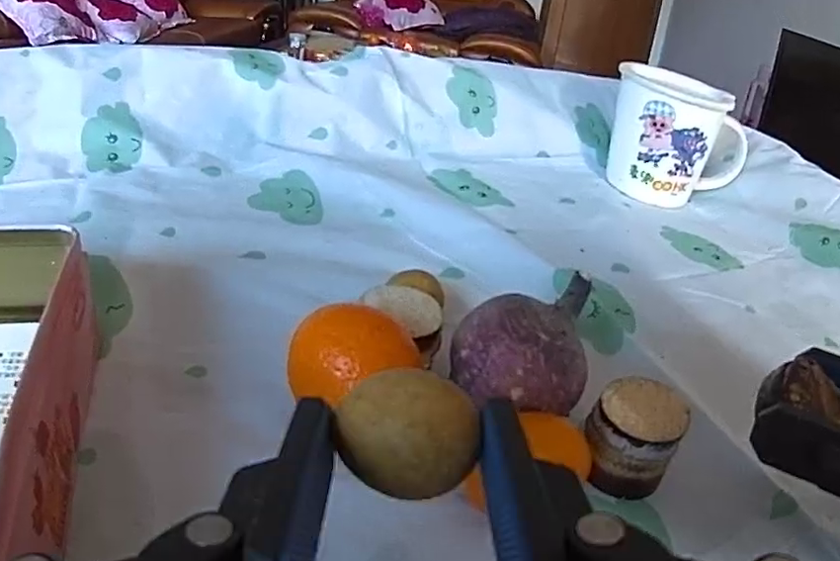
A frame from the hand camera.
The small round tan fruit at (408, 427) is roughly 0.027 meters across.
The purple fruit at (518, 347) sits 0.194 meters from the camera.
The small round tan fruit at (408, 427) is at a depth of 0.109 meters.
